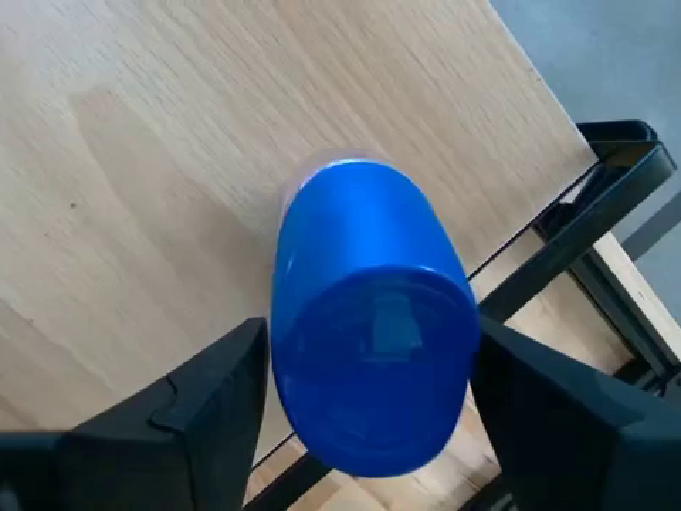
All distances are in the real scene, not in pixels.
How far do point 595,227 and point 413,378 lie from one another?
96 mm

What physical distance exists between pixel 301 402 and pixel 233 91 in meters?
0.111

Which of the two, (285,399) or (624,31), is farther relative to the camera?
(624,31)

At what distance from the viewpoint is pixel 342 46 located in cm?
15.6

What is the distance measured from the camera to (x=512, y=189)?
174 mm

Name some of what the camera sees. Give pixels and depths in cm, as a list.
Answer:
- blue bottle (372, 334): 8.2 cm

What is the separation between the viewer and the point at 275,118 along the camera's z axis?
15.8 cm

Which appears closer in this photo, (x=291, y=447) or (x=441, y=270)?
(x=441, y=270)

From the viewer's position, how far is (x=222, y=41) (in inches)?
5.91

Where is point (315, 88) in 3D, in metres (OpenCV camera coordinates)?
(-0.009, -0.057, 0.157)

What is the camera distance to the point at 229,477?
75mm

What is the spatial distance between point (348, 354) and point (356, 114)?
10.3 centimetres

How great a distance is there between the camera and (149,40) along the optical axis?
14.7cm

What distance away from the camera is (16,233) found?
15.3 centimetres

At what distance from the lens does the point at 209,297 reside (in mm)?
167

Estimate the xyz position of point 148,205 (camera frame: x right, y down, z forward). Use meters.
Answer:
(-0.067, -0.018, 0.158)

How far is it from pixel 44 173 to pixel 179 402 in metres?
0.125

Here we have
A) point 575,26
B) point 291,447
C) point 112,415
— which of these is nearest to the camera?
point 112,415
